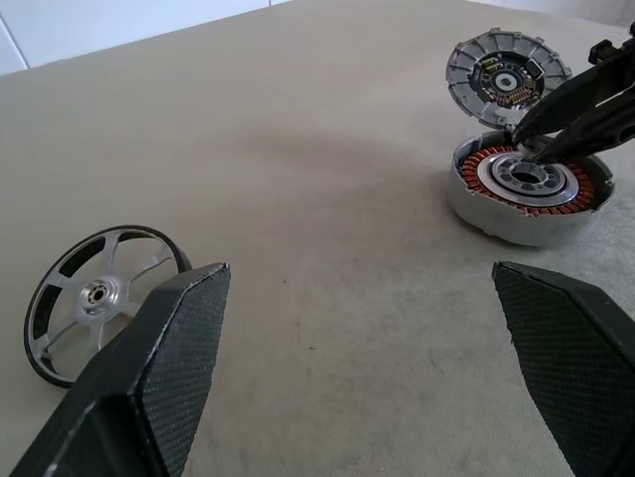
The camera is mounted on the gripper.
what's the real distance the spot at (472, 459) to the lid @ (508, 78)
[A] 254 mm [B] 117 mm
Answer:
[A]
what's the real distance the rotor @ (92, 299) to the spot at (398, 141)
[A] 441 mm [B] 776 mm [C] 250 mm [D] 1365 mm
Answer:
[C]
what's the real distance the spot at (132, 355) to the spot at (239, 461)
[A] 855 mm [B] 233 mm [C] 122 mm [D] 447 mm
Answer:
[C]
what's the real distance the spot at (234, 175) to the spot at (626, 225)
[A] 96 mm [B] 278 mm [C] 164 mm [D] 57 mm
Answer:
[B]
Who's farther from the camera here, the lid @ (508, 78) or the rotor @ (92, 299)?
[A] the lid [B] the rotor
Answer:
[A]
